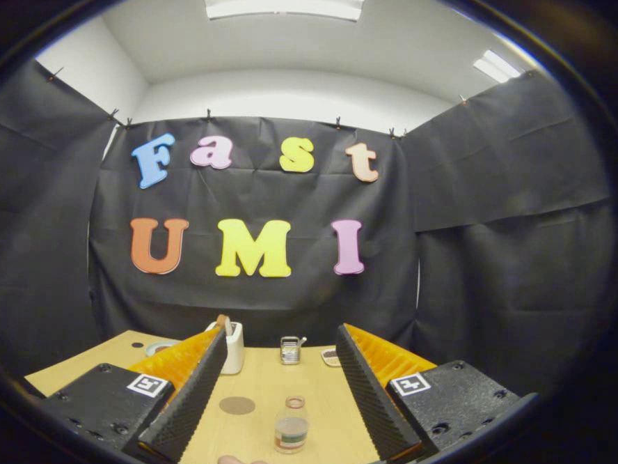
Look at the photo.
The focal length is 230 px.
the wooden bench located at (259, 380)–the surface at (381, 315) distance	72.3 cm.
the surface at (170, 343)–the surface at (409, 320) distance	118.1 cm.
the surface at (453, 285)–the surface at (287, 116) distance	144.9 cm.
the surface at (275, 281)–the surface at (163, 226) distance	63.2 cm.
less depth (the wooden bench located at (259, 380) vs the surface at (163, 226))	The wooden bench located at (259, 380).
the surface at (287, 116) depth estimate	128.0 cm.
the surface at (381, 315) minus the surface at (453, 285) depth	13.8 cm.
